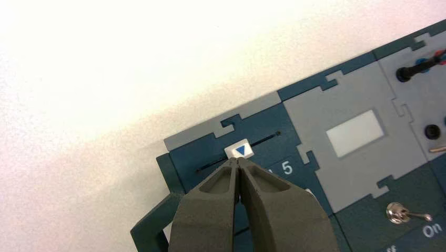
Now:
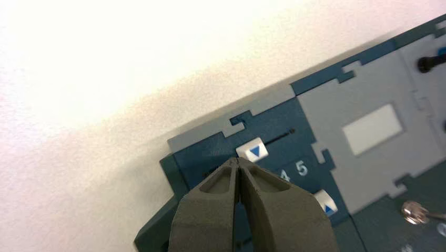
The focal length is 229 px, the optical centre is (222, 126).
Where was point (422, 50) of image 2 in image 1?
[401, 61]
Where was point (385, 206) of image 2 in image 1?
[369, 206]
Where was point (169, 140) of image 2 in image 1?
[165, 140]
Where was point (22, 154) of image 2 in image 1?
[36, 154]
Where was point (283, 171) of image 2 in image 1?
[270, 170]
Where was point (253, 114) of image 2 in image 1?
[242, 117]
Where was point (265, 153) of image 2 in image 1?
[250, 153]
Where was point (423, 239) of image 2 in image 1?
[407, 239]
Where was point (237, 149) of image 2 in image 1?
[226, 149]
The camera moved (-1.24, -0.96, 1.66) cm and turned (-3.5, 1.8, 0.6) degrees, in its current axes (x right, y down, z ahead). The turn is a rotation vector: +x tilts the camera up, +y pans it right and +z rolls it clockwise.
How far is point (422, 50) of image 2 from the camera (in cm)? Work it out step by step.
Match in image 1: (401, 61)
Lens distortion: small
Without the rotation = (401, 61) rotated by (3.5, -1.8, -0.6) degrees = (392, 46)
Shift in x = 392 − 422 = -30 px
Pixels from centre = 392 − 222 = 170 px
Depth = (focal length × move right − pixels from centre × move ahead) ÷ shift = (229 × (-1.24) − 170 × 1.66) ÷ (-30) = (-283.96 − 282.2) ÷ (-30) = -566.16 ÷ (-30) = 18.9 cm
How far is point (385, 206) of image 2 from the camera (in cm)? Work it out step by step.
Match in image 1: (369, 206)
Lens distortion: small
Without the rotation = (369, 206) rotated by (3.5, -1.8, -0.6) degrees = (357, 188)
Shift in x = 357 − 385 = -28 px
Pixels from centre = 357 − 222 = 135 px
Depth = (focal length × move right − pixels from centre × move ahead) ÷ shift = (229 × (-1.24) − 135 × 1.66) ÷ (-28) = (-283.96 − 224.1) ÷ (-28) = -508.06 ÷ (-28) = 18.1 cm
